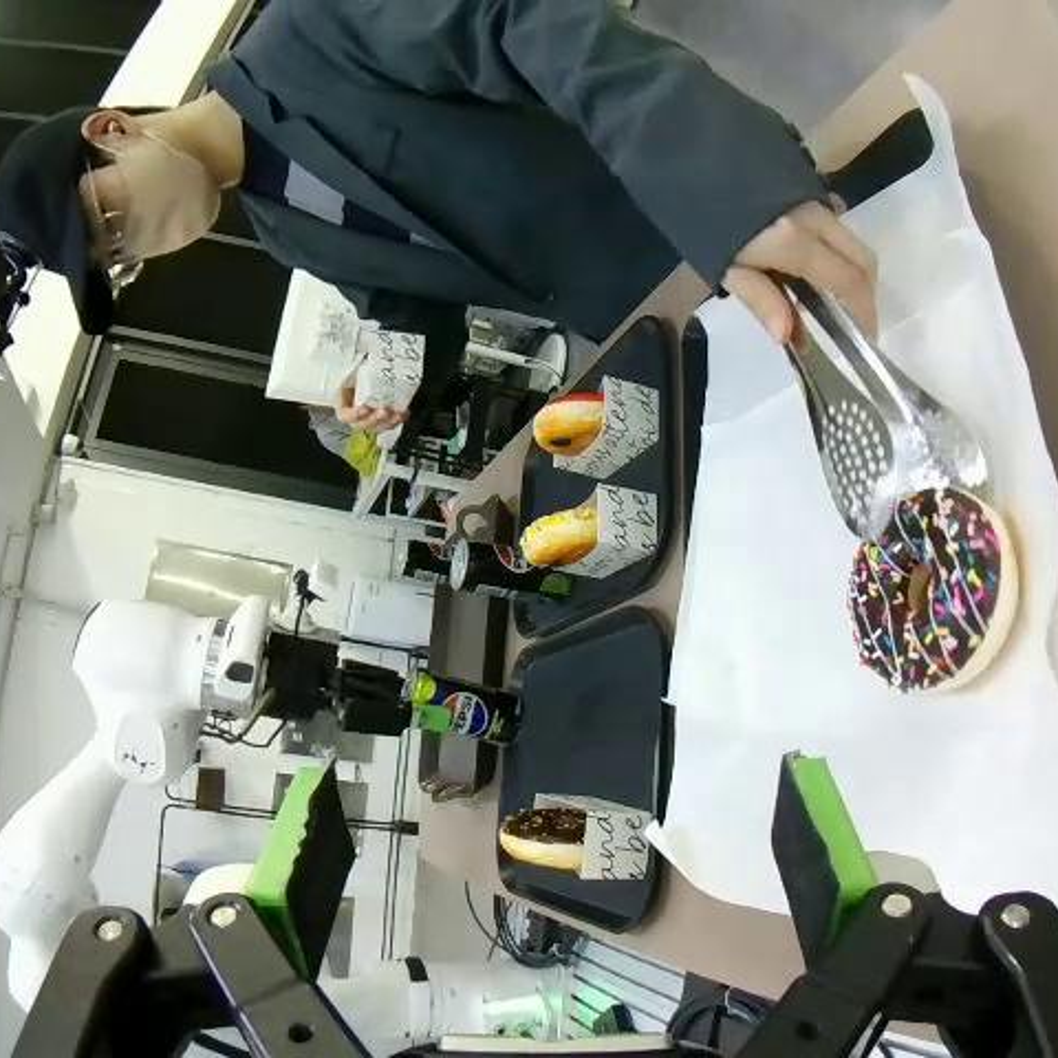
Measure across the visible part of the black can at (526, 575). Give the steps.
Actual size ~ 12.1 cm
Edges: (450, 562), (571, 584)
Apparent size = sqrt((571 - 450)**2 + (584 - 562)**2) = 123 px
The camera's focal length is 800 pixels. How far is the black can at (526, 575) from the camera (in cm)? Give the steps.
Depth = focal length * actual size / apparent size = 800 * 12.1 / 123 = 78.7 cm
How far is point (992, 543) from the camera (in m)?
0.30
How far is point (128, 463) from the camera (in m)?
3.72
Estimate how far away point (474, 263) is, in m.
0.74
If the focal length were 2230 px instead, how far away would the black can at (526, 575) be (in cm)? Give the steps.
Depth = focal length * actual size / apparent size = 2230 * 12.1 / 123 = 219.4 cm
